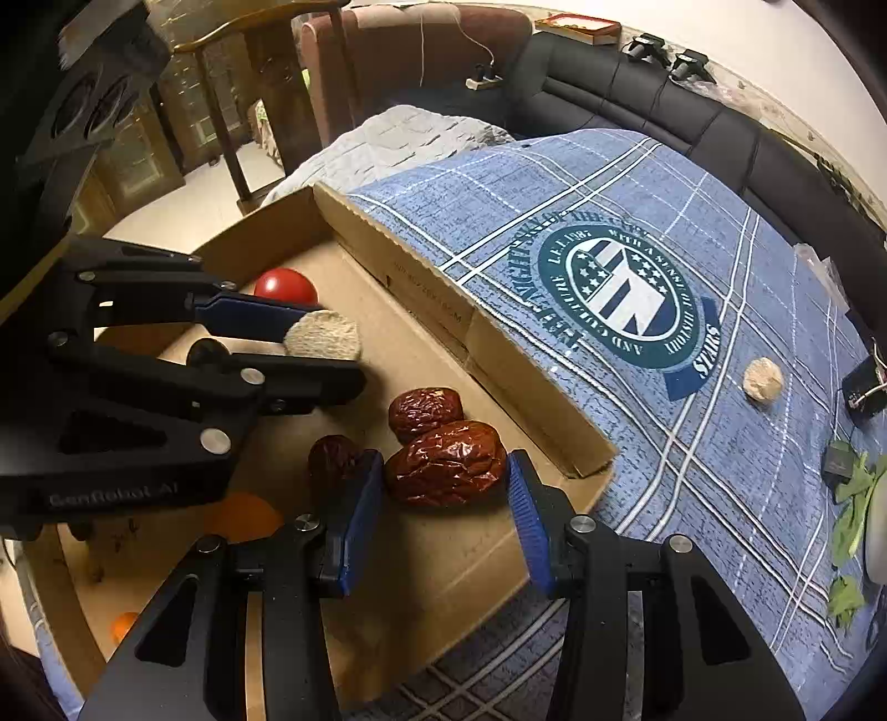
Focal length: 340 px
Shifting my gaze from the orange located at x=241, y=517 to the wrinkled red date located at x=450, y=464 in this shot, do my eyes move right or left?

right

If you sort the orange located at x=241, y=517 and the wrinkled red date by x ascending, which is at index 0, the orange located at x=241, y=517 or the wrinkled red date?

the orange

